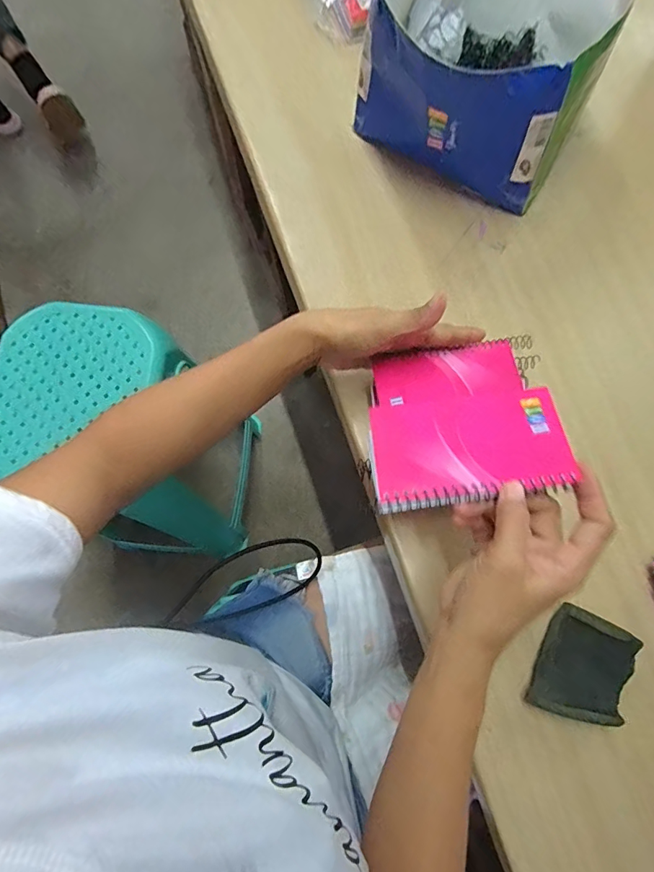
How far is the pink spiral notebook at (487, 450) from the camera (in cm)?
30.8
